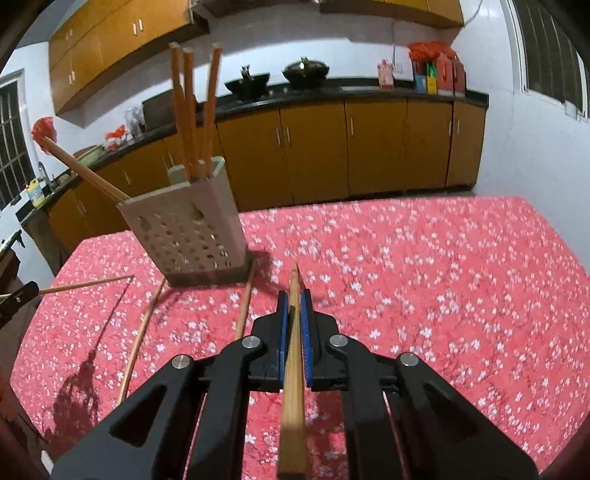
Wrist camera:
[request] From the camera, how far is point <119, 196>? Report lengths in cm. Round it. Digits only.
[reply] 19
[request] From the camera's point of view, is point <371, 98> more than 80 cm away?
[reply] yes
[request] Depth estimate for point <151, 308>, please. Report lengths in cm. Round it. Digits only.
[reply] 26
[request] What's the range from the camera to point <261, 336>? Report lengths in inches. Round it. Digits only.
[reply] 3
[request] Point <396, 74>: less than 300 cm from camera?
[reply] yes
